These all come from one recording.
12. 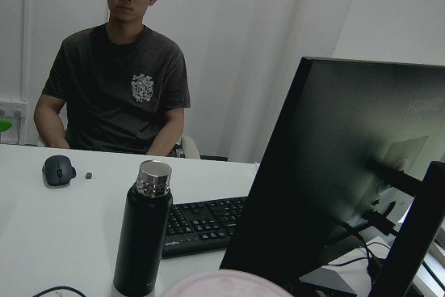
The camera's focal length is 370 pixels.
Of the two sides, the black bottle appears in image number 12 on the left.
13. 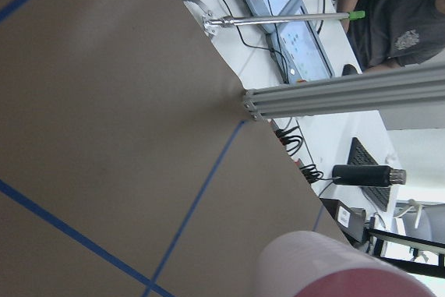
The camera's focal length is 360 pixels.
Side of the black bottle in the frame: right.
